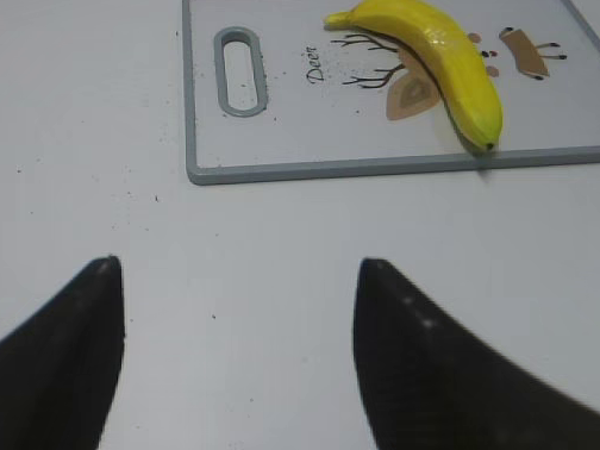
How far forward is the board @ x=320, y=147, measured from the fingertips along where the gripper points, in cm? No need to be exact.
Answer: 31
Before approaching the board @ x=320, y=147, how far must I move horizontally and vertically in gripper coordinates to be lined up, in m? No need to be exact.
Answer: right 0.06 and down 0.08
